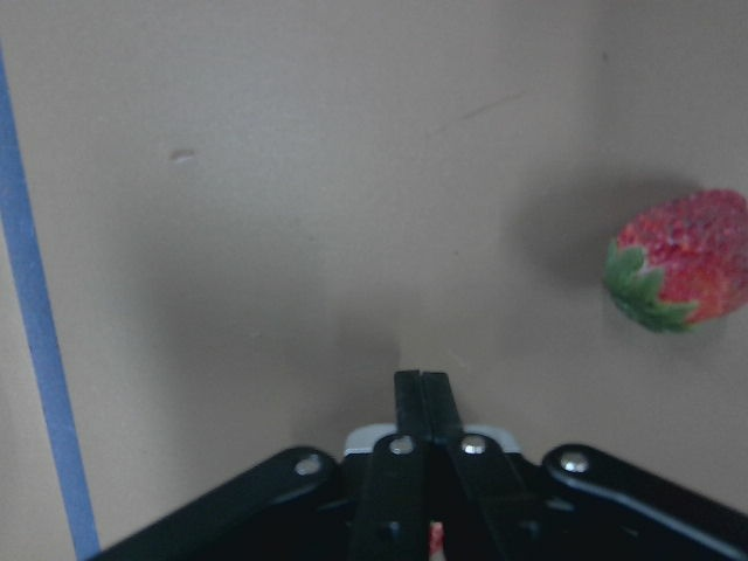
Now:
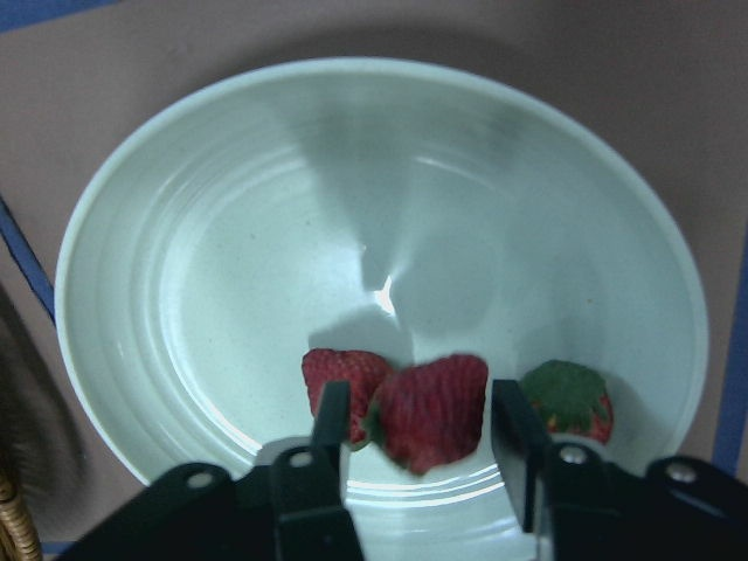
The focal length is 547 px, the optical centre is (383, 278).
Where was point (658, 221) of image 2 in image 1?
out of view
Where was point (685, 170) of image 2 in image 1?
out of view
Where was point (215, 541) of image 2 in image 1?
on the gripper
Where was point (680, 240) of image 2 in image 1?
out of view
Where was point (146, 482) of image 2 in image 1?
out of view
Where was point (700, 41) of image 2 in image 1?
out of view
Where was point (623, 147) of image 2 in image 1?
out of view
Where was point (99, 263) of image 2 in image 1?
out of view
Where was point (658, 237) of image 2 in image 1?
out of view
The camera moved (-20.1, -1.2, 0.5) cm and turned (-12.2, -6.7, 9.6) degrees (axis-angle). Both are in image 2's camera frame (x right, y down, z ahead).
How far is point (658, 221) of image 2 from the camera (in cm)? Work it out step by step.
In image 1: out of view, so can't triangulate
Depth ≈ 13.4 cm
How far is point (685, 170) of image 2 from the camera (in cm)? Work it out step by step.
In image 1: out of view, so can't triangulate
Depth ≈ 15.3 cm
